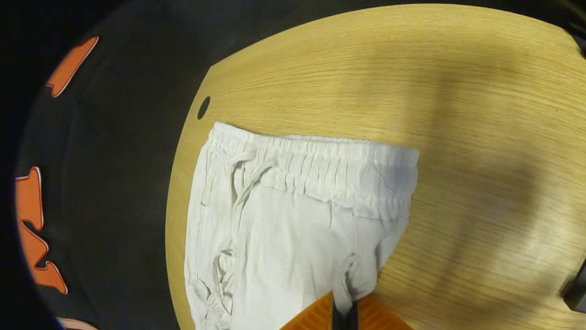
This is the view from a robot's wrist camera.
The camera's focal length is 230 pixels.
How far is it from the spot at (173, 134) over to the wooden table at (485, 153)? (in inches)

approximately 24.3 in

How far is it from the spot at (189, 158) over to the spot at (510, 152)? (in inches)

approximately 18.9 in

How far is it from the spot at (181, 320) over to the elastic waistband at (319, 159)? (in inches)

approximately 29.1 in

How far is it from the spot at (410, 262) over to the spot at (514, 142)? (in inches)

approximately 4.0 in

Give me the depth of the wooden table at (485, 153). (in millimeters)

approximately 87 mm

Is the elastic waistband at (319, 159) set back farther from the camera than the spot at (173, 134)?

no

